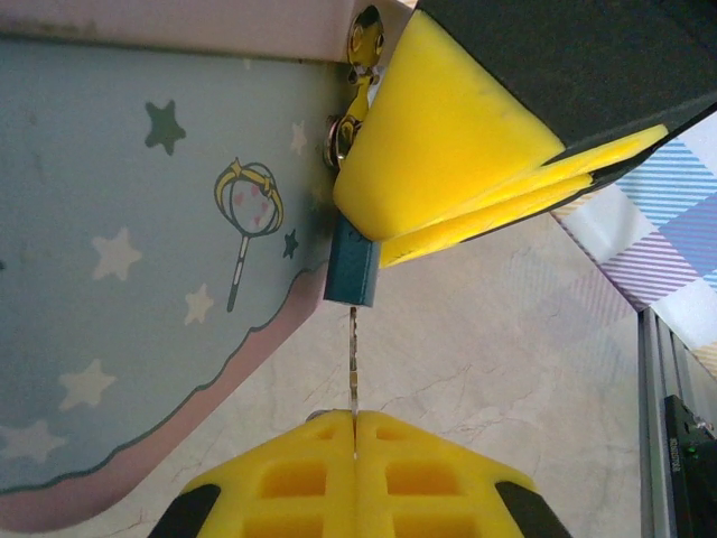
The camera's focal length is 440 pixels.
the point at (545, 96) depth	2.8 inches
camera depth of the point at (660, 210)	23.5 inches
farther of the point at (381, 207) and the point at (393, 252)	the point at (393, 252)
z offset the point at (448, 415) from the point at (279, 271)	6.2 inches
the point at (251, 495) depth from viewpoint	2.5 inches
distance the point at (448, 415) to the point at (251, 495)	7.8 inches
